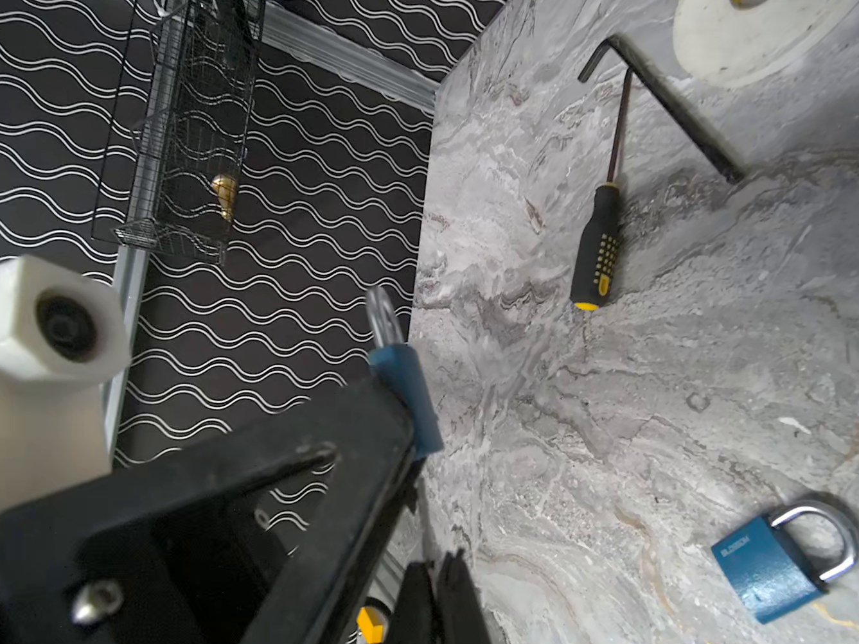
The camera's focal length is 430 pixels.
At its longest, the padlock at x=768, y=569 measures roughly 0.063 m.
